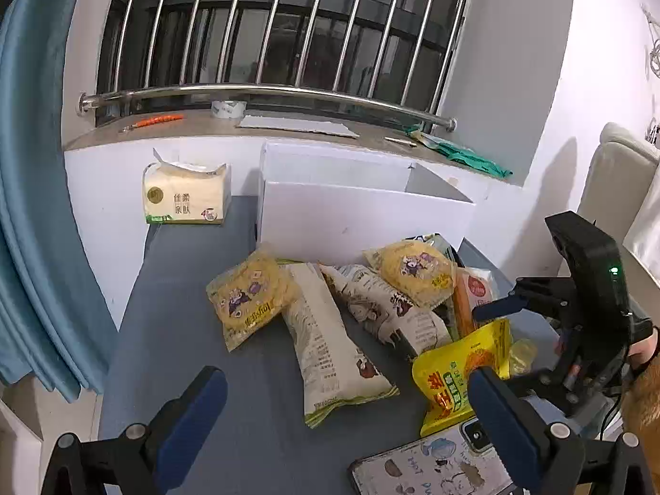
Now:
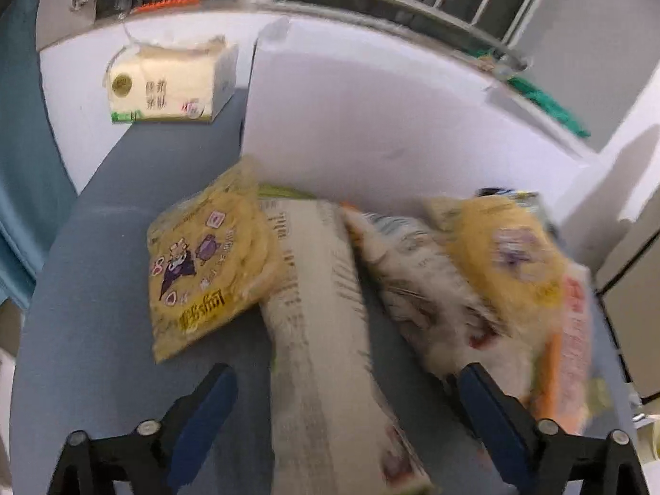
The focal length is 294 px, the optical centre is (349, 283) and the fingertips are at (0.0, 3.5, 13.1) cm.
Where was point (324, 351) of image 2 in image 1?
[323, 323]
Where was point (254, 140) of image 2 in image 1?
[267, 233]
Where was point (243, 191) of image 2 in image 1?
[268, 260]
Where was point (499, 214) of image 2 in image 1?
[405, 249]
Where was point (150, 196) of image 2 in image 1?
[198, 271]
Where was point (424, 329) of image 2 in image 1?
[375, 320]
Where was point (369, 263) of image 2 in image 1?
[339, 291]
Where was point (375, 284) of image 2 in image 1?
[345, 303]
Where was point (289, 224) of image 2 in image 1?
[294, 274]
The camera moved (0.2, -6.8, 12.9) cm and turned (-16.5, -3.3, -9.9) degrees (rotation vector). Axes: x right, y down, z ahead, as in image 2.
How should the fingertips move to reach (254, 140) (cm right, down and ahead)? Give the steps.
Same point in image 1: (267, 233)
Lens distortion: too large to triangulate
Estimated depth ≈ 14.7 cm
Right of the camera ≈ -5.4 cm
Down from the camera ≈ -8.2 cm
Offset = (right, down, depth) - fingertips = (-5.4, -8.2, 14.7) - (0.0, 3.5, 13.1) = (-5.4, -11.7, 1.6) cm
Is that point where the fingertips would close? no
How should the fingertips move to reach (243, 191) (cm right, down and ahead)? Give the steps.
Same point in image 1: (268, 260)
Lens distortion: too large to triangulate
Estimated depth ≈ 13.6 cm
Right of the camera ≈ -5.4 cm
Down from the camera ≈ -4.6 cm
Offset = (right, down, depth) - fingertips = (-5.4, -4.6, 13.6) - (0.0, 3.5, 13.1) = (-5.4, -8.1, 0.5) cm
Is that point where the fingertips would close? no
